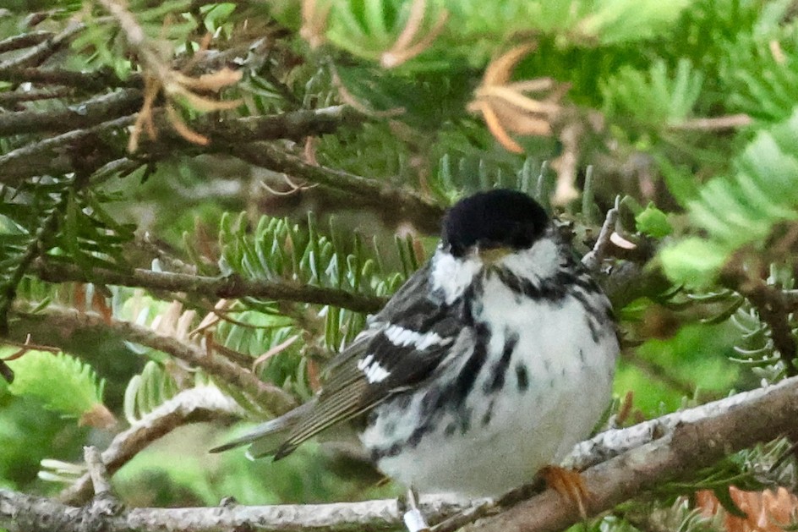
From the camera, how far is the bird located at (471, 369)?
12.3 inches
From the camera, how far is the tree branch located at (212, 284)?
10.2 inches
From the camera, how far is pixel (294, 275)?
10.7 inches
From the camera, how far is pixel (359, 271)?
10.9 inches
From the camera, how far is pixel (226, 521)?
11.1 inches
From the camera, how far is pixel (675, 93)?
6.1 inches
